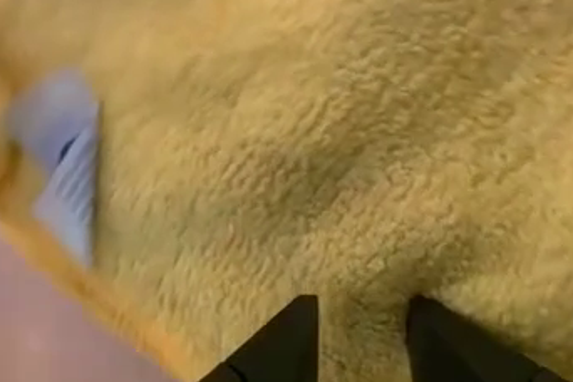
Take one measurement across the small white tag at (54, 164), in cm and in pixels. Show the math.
Real size ≈ 3.7 cm
Opposite edges: (54, 74), (54, 235)
Size in pixels = 235 - 74 = 161 px
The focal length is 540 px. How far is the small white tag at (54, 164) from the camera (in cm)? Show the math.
Distance = focal length × real size / size in pixels = 540 × 3.7 / 161 = 12.4 cm
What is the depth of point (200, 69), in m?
0.11
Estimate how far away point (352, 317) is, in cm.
10.8
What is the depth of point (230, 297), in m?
0.12
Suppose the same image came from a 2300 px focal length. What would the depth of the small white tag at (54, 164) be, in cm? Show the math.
Distance = focal length × real size / size in pixels = 2300 × 3.7 / 161 = 52.9 cm
